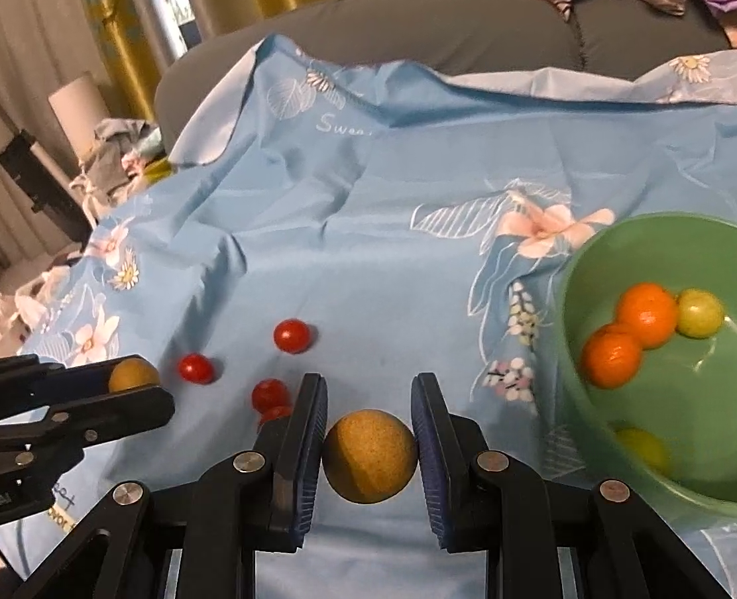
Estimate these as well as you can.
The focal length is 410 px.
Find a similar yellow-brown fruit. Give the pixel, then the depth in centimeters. x=370, y=459, 9.9 centimeters
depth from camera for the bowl 20.8 centimeters
